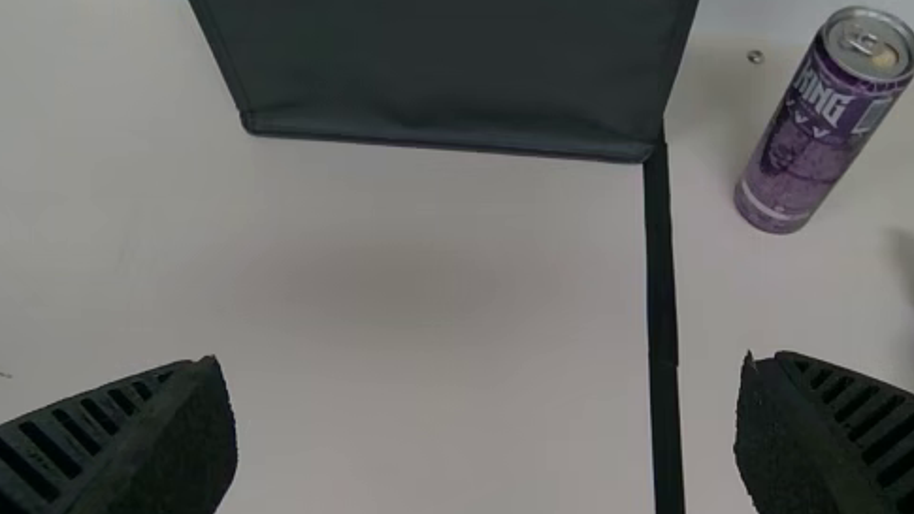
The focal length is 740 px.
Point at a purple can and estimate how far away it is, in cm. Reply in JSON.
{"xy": [862, 61], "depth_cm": 39.7}
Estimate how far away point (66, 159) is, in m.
0.51
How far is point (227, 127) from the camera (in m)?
0.53
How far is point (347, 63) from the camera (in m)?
0.47
